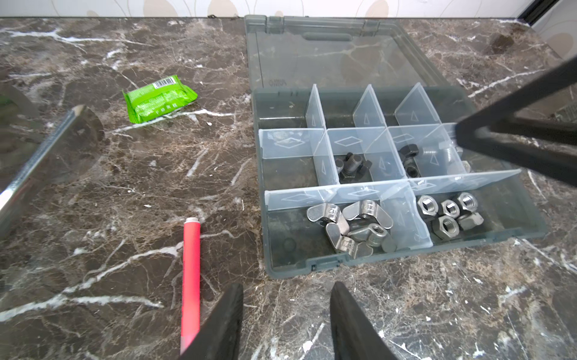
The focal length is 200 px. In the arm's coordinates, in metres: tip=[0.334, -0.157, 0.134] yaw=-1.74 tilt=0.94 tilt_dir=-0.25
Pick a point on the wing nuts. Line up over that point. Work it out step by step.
Wing nuts: at (367, 209)
Going straight down, the gripper lands at: (270, 292)
Gap right in the image ≈ 0.107 m
Gap up in the image ≈ 0.078 m
Image right, in the arm's axes = (cos(yaw), sin(yaw)) = (cos(-1.74), sin(-1.74)) = (-0.168, -0.986)
Image up, in the arm's axes = (-sin(yaw), cos(yaw)) = (0.986, -0.168)
Move = gap right × image right + gap up × image up = 0.107 × (-0.168, -0.986) + 0.078 × (0.986, -0.168) = (0.059, -0.119) m
Target = tip + move = (0.334, -0.157) + (0.059, -0.119) = (0.393, -0.276) m
Length of the move = √(0.059² + (-0.119)²) = 0.133 m
Lined up to begin with (within 0.02 m)? 0.133 ≥ 0.02, so no
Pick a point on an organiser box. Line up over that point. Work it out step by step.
Organiser box: at (312, 266)
Going straight down, the gripper lands at: (270, 292)
Gap right in the image ≈ 0.033 m
Gap up in the image ≈ 0.019 m
Image right, in the arm's axes = (cos(yaw), sin(yaw)) = (cos(-1.74), sin(-1.74)) = (-0.168, -0.986)
Image up, in the arm's axes = (-sin(yaw), cos(yaw)) = (0.986, -0.168)
Move = gap right × image right + gap up × image up = 0.033 × (-0.168, -0.986) + 0.019 × (0.986, -0.168) = (0.013, -0.036) m
Target = tip + move = (0.334, -0.157) + (0.013, -0.036) = (0.347, -0.193) m
Length of the move = √(0.013² + (-0.036)²) = 0.038 m
Lined up to begin with (within 0.02 m)? 0.038 ≥ 0.02, so no
